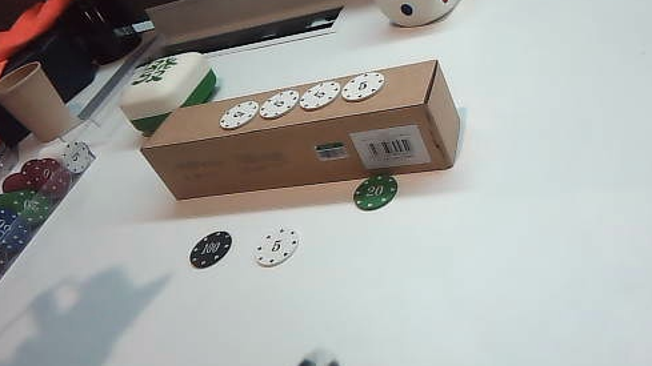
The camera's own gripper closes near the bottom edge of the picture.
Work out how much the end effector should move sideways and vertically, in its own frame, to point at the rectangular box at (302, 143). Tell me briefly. It's 2.5 inches left and 7.9 inches down.
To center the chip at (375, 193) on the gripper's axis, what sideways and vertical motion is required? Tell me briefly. Go 0.1 inches right and 9.0 inches down.
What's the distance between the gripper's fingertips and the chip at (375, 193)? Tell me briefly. About 16.1 inches from the chip at (375, 193).
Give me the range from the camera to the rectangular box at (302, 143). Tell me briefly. 20.5 inches.
